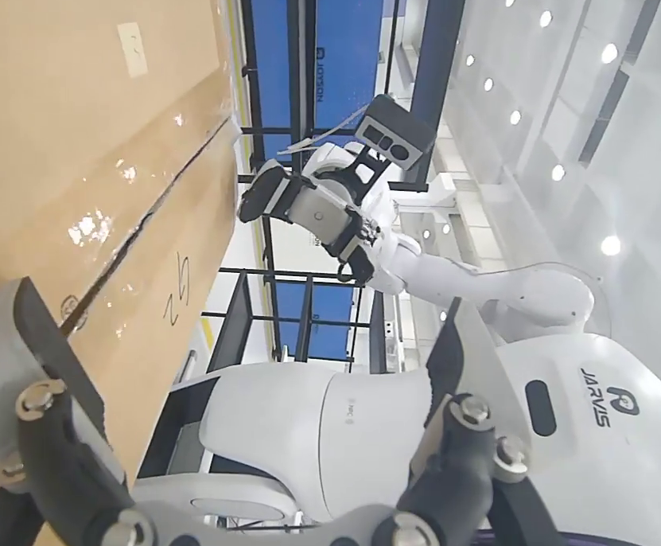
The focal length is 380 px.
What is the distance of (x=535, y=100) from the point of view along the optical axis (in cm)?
500.8

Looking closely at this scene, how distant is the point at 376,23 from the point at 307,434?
2.915 m

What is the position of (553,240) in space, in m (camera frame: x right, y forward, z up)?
(2.590, 4.858, 0.374)

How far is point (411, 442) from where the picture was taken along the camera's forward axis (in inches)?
19.62

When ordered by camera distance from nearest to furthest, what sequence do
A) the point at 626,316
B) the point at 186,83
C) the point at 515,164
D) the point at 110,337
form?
the point at 110,337 < the point at 186,83 < the point at 626,316 < the point at 515,164

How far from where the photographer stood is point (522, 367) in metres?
0.511

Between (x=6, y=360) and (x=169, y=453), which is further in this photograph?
(x=169, y=453)

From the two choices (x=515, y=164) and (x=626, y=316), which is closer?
(x=626, y=316)

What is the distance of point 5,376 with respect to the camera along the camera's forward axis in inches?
2.62

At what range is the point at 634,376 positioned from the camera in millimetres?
472

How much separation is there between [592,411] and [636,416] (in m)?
0.045

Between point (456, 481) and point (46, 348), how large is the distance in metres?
0.087

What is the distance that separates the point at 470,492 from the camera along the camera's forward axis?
66 millimetres

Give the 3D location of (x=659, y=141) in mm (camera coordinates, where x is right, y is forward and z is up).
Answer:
(2994, 3798, 1198)

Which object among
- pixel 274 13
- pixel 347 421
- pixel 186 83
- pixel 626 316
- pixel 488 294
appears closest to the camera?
pixel 186 83

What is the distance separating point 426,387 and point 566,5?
5569 mm

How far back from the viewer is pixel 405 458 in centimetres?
49.1

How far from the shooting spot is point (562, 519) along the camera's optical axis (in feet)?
1.281

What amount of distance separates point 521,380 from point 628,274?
454.0cm

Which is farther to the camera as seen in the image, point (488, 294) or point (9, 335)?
point (488, 294)

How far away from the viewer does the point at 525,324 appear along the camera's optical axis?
631mm

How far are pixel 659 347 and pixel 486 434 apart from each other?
4.844 m

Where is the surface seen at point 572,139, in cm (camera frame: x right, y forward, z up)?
(265.1, 458.7, 146.6)
